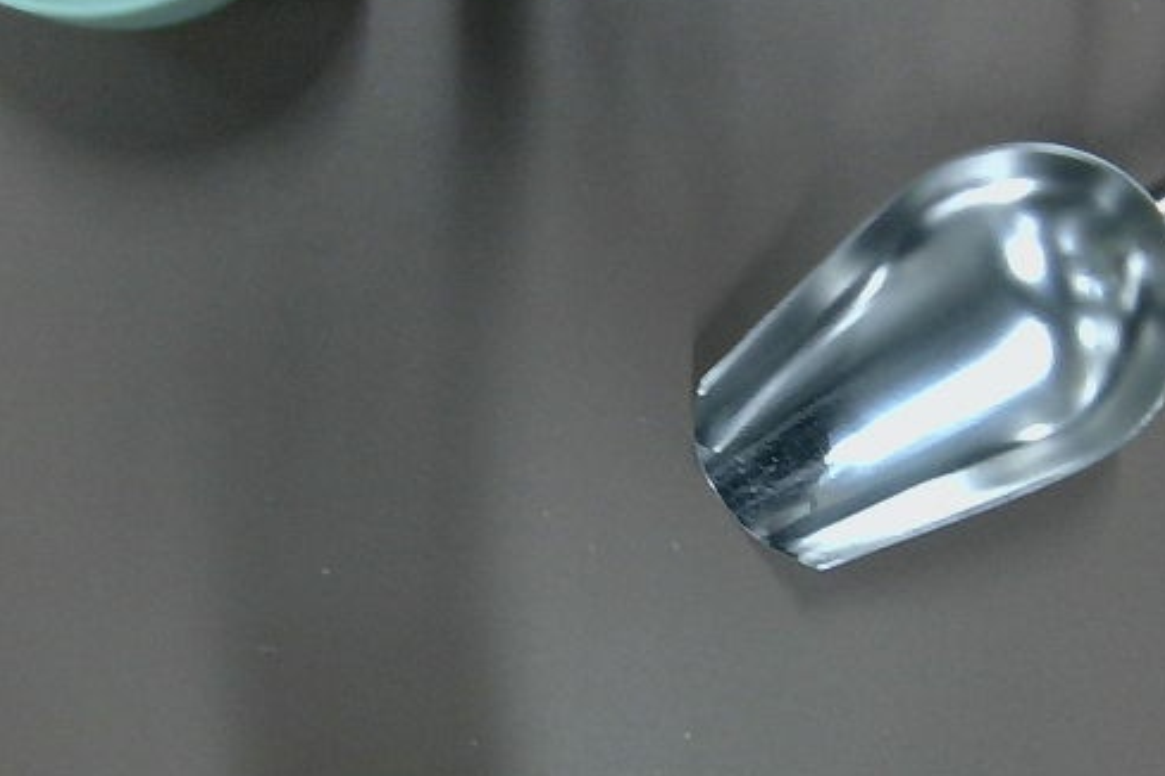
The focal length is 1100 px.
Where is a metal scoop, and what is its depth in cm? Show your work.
Position in the image: (997, 329)
Edges: (991, 148), (1112, 451)
Size in the image = √((1112 - 991)² + (451 - 148)²) = 326 px
Physical size ≈ 9.4 cm
Depth = focal length × physical size / size in the image = 1100 × 9.4 / 326 = 31.7 cm
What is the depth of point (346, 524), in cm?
36.0
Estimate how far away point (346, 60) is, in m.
0.353
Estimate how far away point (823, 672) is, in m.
0.361
